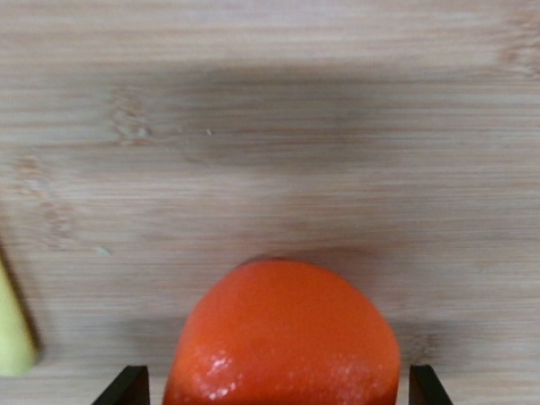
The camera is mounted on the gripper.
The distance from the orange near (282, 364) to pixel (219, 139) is 66 millimeters.
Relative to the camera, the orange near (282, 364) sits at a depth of 111 millimeters.
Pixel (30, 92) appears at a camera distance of 132 millimeters.
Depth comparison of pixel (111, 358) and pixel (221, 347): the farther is pixel (111, 358).
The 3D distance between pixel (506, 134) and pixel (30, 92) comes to 139 millimeters.
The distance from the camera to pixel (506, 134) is 124 millimeters.
